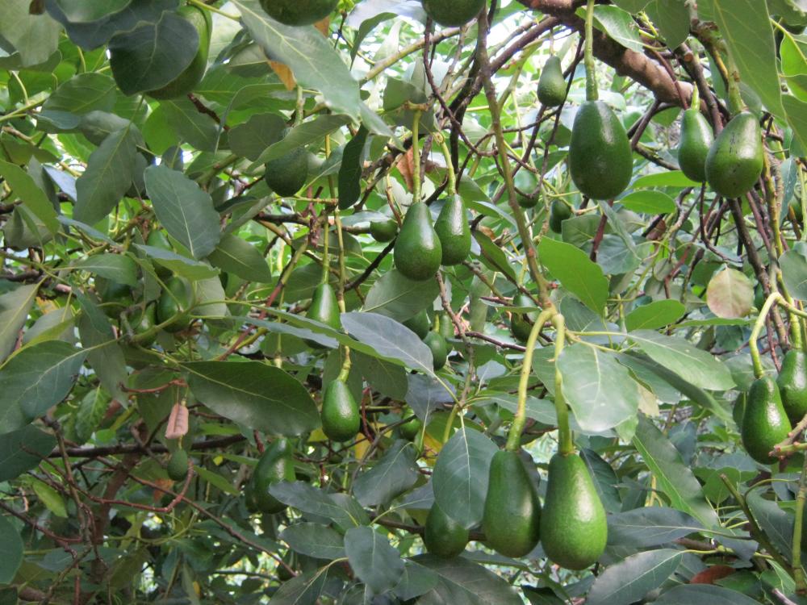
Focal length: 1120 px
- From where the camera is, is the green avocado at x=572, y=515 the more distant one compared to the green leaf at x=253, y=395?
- No.
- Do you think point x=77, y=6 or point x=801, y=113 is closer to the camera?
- Point x=77, y=6.
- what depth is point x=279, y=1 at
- 998 mm.
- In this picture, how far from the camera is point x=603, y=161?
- 1231 mm.
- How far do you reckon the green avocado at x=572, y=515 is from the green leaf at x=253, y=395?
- 551 mm.
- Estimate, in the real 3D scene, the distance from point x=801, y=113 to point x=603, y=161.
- 218 mm.
